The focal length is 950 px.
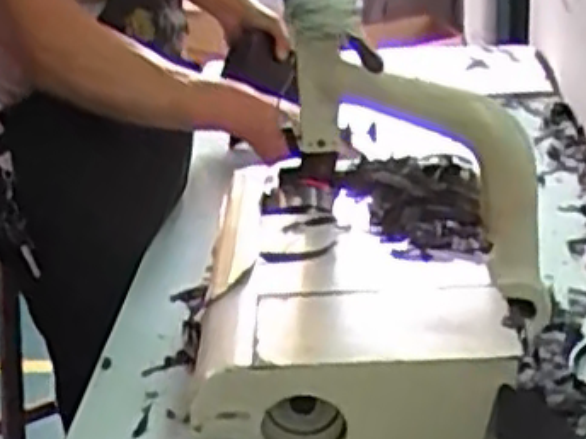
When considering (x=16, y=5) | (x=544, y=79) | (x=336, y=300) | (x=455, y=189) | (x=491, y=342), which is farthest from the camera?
(x=544, y=79)

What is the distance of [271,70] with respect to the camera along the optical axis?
4.009ft

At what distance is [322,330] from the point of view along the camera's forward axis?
0.64 meters

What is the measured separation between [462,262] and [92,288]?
418mm

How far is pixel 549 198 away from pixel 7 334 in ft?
2.70

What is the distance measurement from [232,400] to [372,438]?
0.10 m

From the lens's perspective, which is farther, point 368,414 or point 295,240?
point 295,240

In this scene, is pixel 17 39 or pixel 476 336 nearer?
pixel 476 336

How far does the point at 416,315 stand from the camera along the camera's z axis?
0.66 metres

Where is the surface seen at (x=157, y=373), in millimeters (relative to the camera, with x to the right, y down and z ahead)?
(-120, 136, 833)

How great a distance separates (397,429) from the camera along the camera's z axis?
2.115ft

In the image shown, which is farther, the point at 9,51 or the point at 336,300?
the point at 9,51

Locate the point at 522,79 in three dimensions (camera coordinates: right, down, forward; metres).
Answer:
(0.314, -0.192, 1.307)

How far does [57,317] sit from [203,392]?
1.383 feet

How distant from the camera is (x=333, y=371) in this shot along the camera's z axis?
2.011 feet

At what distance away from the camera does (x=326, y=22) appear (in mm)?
699

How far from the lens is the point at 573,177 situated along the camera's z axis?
3.667ft

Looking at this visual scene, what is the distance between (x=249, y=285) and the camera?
688 millimetres

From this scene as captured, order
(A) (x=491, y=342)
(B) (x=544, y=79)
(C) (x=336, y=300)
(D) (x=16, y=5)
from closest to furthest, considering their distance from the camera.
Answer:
(A) (x=491, y=342), (C) (x=336, y=300), (D) (x=16, y=5), (B) (x=544, y=79)

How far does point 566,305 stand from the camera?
913 millimetres

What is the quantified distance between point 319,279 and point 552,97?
2.208 ft

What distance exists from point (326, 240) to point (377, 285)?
0.218ft

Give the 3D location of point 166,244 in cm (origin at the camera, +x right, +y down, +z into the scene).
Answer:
(-16.8, 3.3, 125.5)
